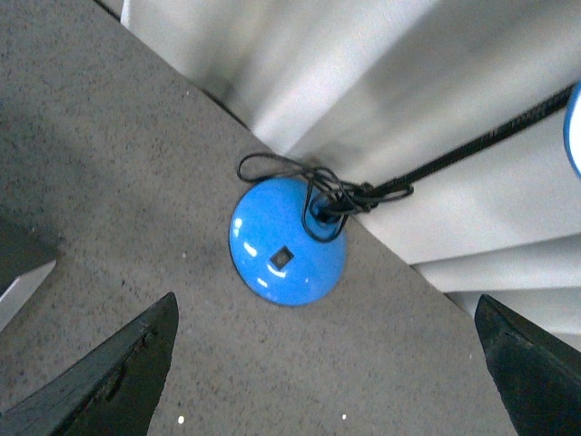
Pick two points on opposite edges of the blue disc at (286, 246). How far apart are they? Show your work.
Real span ≈ 13.3 cm
Edge pixels: (246, 193), (323, 296)
Span in pixels = √((323 − 246)² + (296 − 193)²) = 129 px
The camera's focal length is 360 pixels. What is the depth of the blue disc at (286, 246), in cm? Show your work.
Distance from the camera = focal length × real span / span in pixels = 360 × 13.3 / 129 = 37.1 cm
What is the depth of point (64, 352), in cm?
27.4
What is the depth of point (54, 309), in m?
0.277
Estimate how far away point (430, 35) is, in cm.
23.0
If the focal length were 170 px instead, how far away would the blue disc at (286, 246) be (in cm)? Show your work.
Distance from the camera = focal length × real span / span in pixels = 170 × 13.3 / 129 = 17.5 cm
